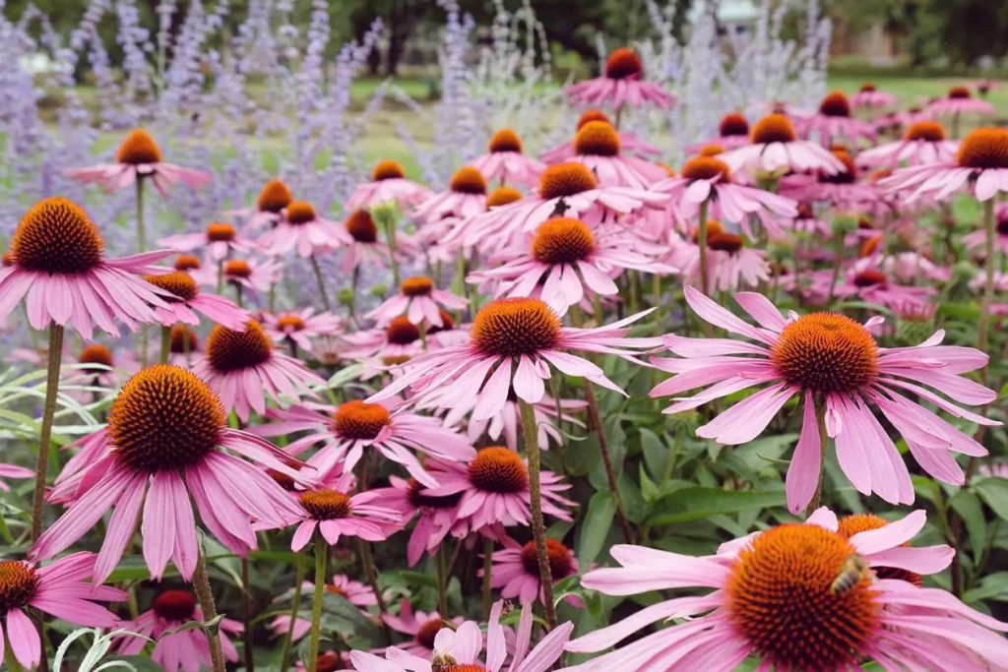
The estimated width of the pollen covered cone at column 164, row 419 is thirty-three millimetres.
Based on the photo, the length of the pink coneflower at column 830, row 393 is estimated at one hundred four millimetres.
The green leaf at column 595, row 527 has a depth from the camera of five hundred forty-seven millimetres.
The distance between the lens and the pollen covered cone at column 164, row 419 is four hundred fourteen millimetres.
